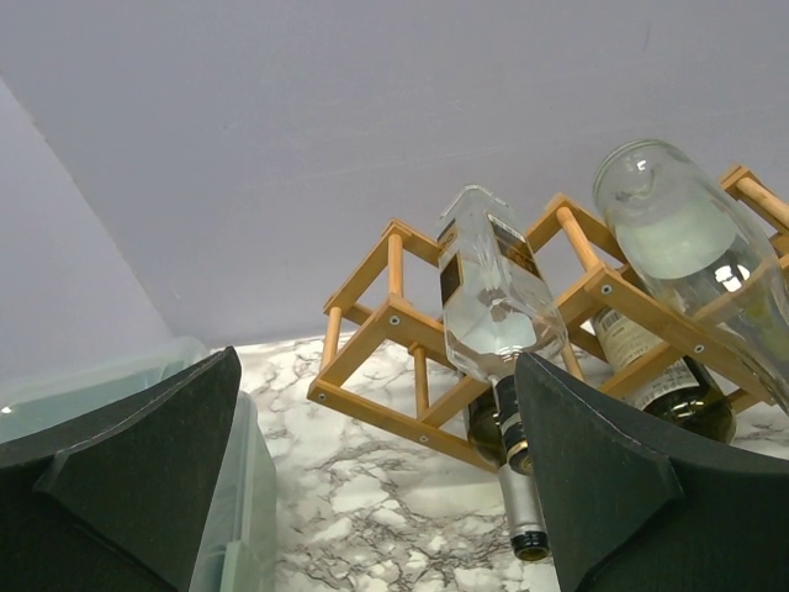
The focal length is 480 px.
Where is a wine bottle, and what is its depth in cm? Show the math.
Position in the image: (519, 492)
Opposite edges: (477, 400), (540, 558)
Size in pixels = √((540 − 477)² + (558 − 400)²) = 170 px
Actual size ≈ 13.3 cm
Depth = focal length × actual size / size in pixels = 480 × 13.3 / 170 = 37.6 cm
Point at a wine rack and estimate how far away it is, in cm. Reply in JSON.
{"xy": [604, 284], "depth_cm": 33.5}
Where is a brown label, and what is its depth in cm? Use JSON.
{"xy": [453, 274], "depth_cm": 37.7}
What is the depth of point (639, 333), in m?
0.434
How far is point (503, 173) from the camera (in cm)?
56.6
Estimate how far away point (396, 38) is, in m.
0.482
